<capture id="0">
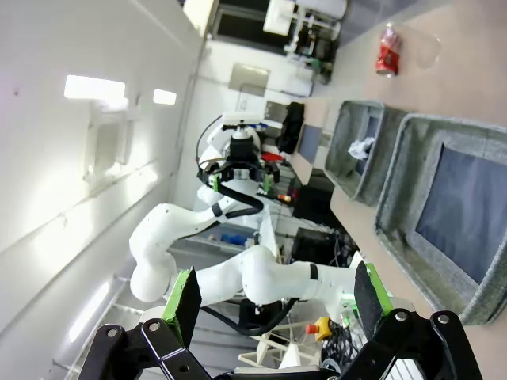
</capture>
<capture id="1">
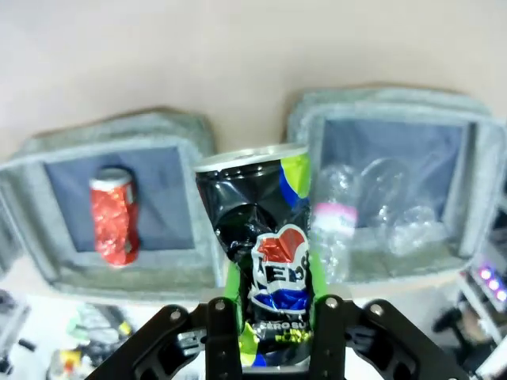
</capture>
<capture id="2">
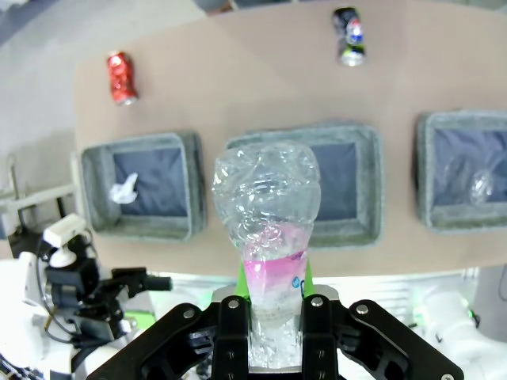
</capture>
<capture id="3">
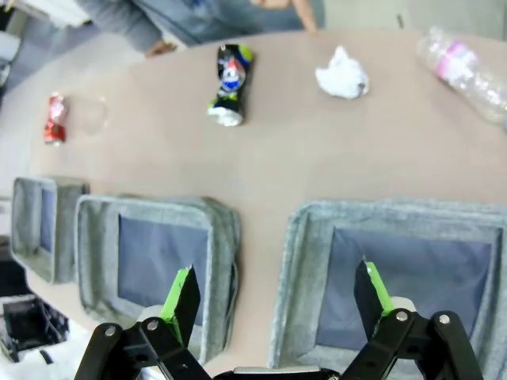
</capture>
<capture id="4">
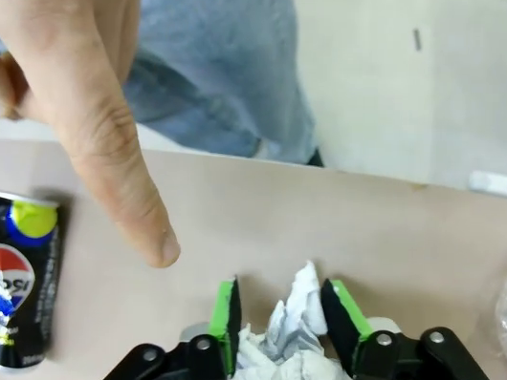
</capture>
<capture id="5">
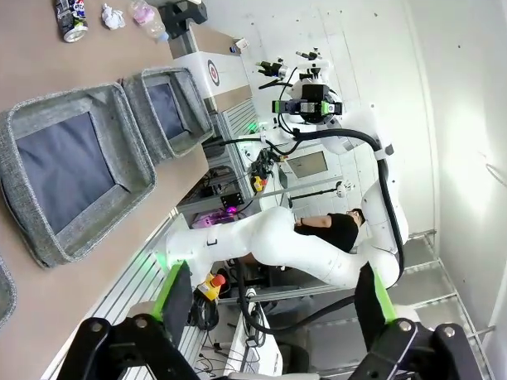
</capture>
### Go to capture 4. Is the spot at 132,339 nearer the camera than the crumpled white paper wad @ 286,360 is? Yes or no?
no

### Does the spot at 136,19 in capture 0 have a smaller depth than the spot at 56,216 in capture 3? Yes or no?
no

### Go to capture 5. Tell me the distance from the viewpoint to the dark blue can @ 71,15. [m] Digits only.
0.43

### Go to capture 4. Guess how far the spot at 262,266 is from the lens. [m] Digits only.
0.16

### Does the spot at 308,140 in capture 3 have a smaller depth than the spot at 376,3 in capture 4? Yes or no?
yes

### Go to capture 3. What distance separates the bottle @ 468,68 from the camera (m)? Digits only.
0.25

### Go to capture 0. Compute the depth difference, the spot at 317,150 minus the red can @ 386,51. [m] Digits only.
1.12

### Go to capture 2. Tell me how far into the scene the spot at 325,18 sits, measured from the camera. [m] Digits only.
0.50

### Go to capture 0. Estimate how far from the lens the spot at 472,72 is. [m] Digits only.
0.35

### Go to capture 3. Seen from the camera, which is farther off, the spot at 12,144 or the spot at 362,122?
spot at 12,144

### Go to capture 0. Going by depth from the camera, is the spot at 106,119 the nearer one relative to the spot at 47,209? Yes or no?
no

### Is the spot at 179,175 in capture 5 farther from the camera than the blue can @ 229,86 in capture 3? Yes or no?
yes

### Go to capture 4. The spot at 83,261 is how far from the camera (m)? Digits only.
0.19

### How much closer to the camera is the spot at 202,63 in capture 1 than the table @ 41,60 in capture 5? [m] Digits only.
0.10

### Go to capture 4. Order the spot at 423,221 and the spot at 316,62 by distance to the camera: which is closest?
spot at 423,221

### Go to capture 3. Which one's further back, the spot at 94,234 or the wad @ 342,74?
spot at 94,234

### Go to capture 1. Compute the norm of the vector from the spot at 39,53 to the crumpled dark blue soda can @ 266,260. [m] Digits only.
0.38

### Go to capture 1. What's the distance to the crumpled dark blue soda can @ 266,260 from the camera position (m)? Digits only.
0.12

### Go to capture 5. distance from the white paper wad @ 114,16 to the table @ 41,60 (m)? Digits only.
0.26

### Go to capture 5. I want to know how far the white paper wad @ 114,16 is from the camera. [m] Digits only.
0.57

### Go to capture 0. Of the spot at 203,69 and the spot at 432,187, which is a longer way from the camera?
spot at 203,69

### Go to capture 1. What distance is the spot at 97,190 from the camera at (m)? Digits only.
0.31

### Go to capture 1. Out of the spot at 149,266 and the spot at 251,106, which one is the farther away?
spot at 149,266

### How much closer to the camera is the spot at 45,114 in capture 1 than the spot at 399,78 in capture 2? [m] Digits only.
0.18

